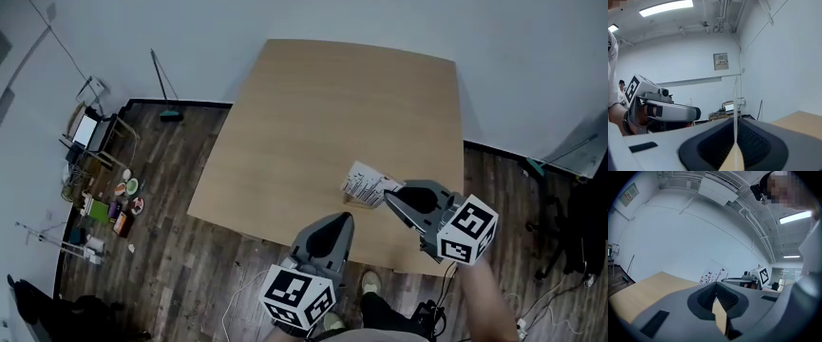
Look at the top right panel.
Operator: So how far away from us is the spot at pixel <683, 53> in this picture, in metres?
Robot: Roughly 2.732 m.
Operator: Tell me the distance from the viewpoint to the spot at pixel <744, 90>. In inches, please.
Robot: Roughly 104.7 in.
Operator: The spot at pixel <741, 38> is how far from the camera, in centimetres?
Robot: Roughly 228.0 cm.
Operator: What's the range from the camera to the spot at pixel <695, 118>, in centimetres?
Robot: Roughly 15.5 cm.
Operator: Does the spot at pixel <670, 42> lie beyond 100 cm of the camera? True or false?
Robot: True.
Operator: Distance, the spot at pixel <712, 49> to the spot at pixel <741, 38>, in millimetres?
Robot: Roughly 973 mm.
